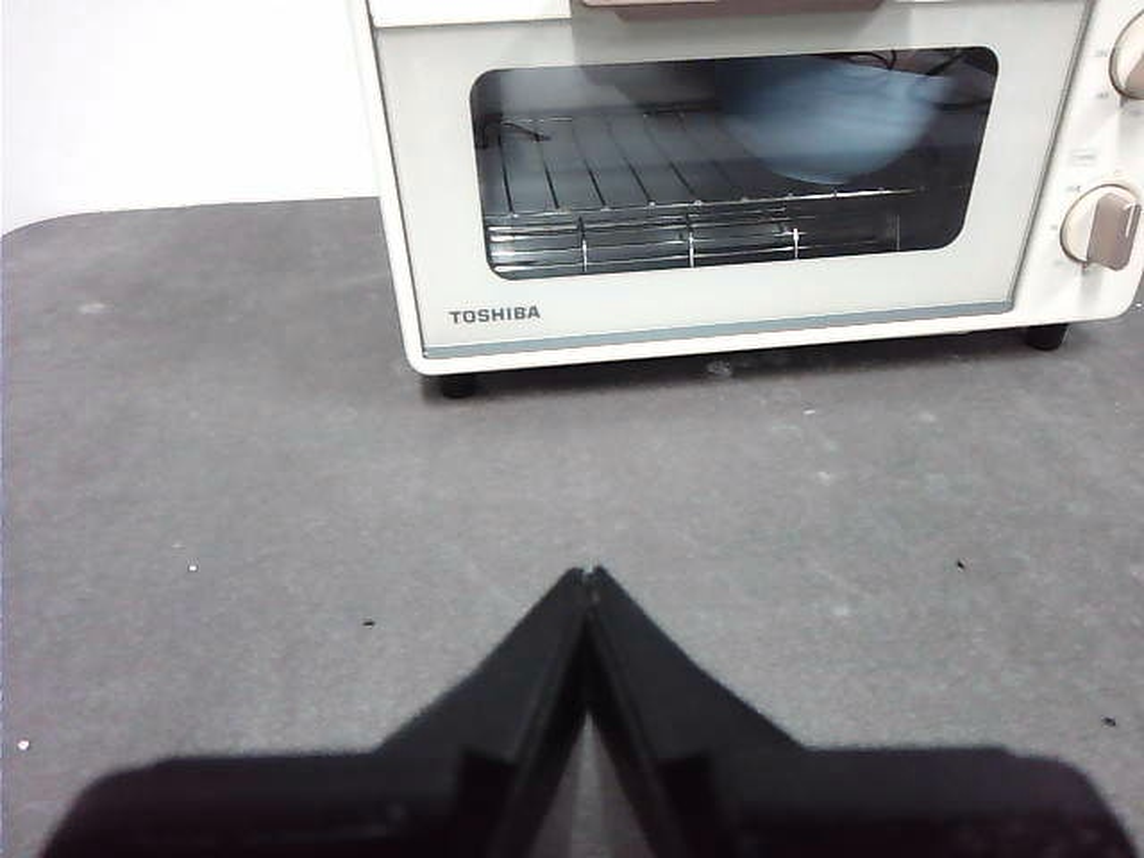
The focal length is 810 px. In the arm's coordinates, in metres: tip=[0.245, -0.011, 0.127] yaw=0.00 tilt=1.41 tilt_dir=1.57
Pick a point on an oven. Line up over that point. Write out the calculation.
Oven: pixel (867, 177)
Spot straight below the gripper: below the picture
Gap right in the picture: about 0.123 m
Gap up in the picture: about 0.276 m
Picture right, in the arm's axes = (cos(yaw), sin(yaw)) = (cos(0.00), sin(0.00)) = (1.000, 0.000)
Picture up, in the arm's axes = (-sin(yaw), cos(yaw)) = (0.000, 1.000)
Move = gap right * picture right + gap up * picture up = 0.123 * (1.000, 0.000) + 0.276 * (0.000, 1.000) = (0.123, 0.276) m
Goal = tip + move = (0.245, -0.011) + (0.123, 0.276) = (0.368, 0.265) m
Length of the move = sqrt(0.123^2 + 0.276^2) = 0.302 m
Lined up before the move (within 0.02 m)? 0.302 >= 0.02, so no
